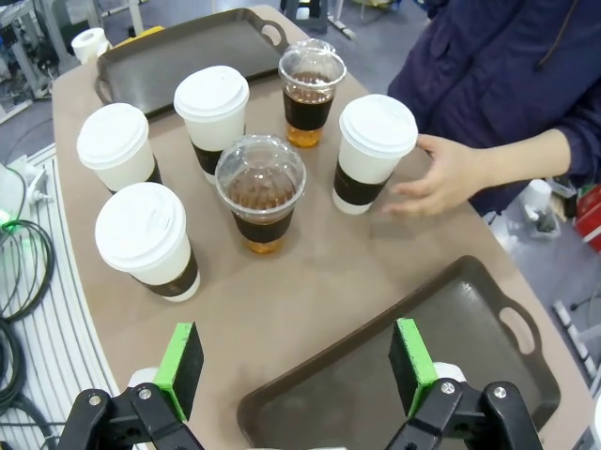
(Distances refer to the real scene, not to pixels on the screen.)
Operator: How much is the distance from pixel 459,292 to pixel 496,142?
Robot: About 268 millimeters
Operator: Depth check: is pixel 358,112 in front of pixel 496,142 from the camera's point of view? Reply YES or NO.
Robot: YES
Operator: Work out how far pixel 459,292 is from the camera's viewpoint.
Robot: About 450 millimeters
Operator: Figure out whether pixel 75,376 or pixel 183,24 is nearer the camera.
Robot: Pixel 75,376
